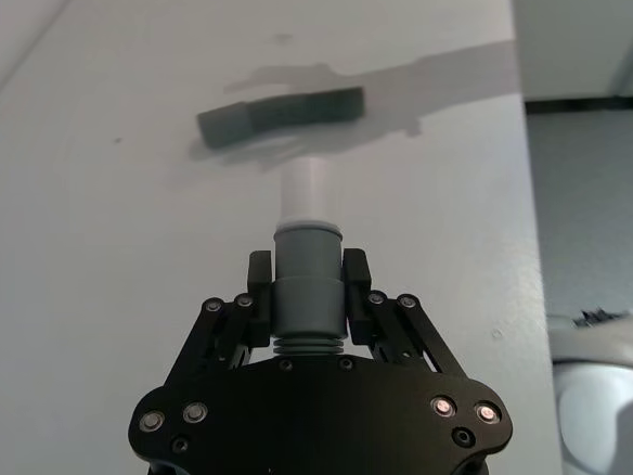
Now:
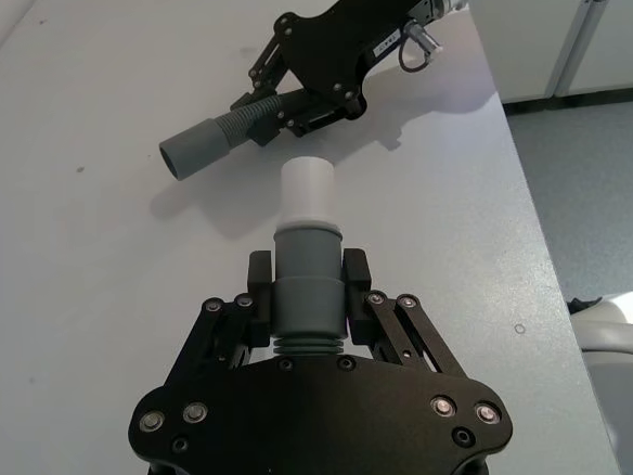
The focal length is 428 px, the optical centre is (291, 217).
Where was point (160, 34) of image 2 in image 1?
[204, 11]
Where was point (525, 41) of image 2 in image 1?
[590, 35]
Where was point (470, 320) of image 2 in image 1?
[452, 319]
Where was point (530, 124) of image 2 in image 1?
[584, 123]
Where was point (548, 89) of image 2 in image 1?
[611, 88]
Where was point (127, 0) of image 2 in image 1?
out of view
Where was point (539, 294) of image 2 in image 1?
[522, 303]
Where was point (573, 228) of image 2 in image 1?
[613, 237]
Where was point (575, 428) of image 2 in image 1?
[529, 429]
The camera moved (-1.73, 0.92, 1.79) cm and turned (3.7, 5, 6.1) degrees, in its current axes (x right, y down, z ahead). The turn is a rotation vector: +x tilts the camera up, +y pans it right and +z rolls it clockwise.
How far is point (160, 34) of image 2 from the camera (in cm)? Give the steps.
Match in image 1: (204, 11)
Lens distortion: small
With the camera's turn undone = (204, 11) rotated by (-3.7, -5, -6.1) degrees = (147, 52)
Shift in y = 52 - 34 = 18 px
Pixels from centre = 52 - 217 = -165 px
Depth = (focal length × move down - pixels from centre × move ahead) / shift = (428 × 0.92 - (-165) × 1.79) / 18 = (393.76 - (-295.35)) / 18 = 689.11 / 18 = 38.3 cm
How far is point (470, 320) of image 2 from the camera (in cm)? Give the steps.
Match in image 1: (452, 319)
Lens distortion: small
With the camera's turn undone = (452, 319) rotated by (-3.7, -5, -6.1) degrees = (424, 330)
Shift in x = 424 - 470 = -46 px
Pixels from centre = 424 - 291 = 133 px
Depth = (focal length × move right - pixels from centre × move ahead) / shift = (428 × (-1.73) - 133 × 1.79) / (-46) = (-740.44 - 238.07) / (-46) = -978.51 / (-46) = 21.3 cm
